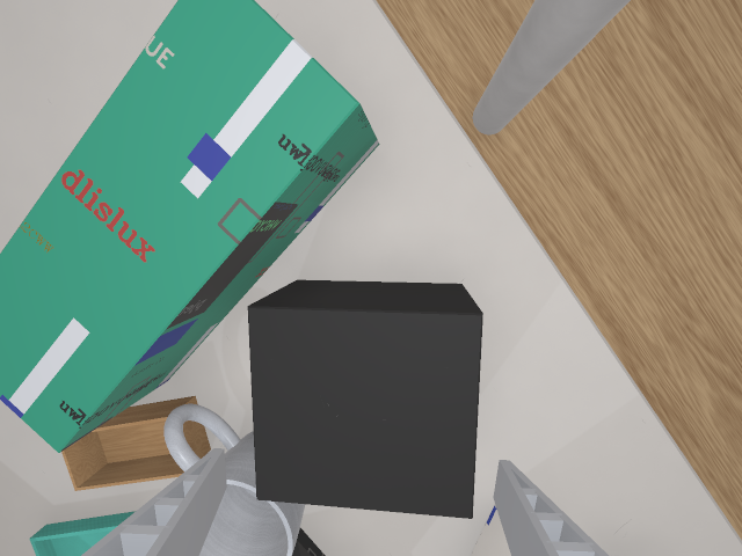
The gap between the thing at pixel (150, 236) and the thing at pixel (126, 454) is 1.4 centimeters.
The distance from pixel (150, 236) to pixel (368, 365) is 10.9 centimeters.
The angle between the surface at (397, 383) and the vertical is 90 degrees.
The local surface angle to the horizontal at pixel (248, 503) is 82 degrees.
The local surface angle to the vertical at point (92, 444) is 0 degrees.
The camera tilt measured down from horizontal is 79 degrees.
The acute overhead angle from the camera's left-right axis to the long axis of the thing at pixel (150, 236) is 46 degrees.
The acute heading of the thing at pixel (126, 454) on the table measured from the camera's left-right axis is 12 degrees.
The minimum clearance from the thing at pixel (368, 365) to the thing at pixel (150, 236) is 1.8 centimeters.
